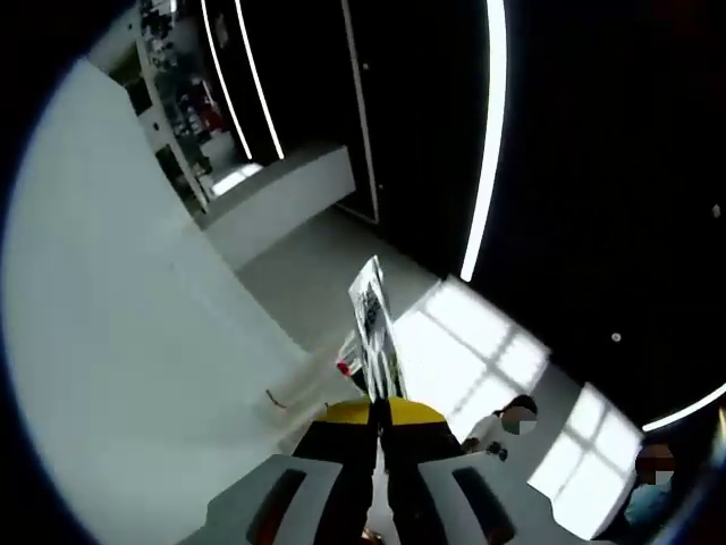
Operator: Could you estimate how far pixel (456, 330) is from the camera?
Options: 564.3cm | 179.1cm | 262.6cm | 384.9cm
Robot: 262.6cm
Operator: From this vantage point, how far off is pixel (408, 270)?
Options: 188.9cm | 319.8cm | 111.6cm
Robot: 319.8cm
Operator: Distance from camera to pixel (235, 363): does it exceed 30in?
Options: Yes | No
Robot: No
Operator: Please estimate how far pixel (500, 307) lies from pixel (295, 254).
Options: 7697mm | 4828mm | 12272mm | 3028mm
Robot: 3028mm
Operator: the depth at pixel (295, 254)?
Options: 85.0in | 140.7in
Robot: 140.7in
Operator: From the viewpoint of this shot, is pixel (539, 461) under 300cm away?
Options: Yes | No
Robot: Yes
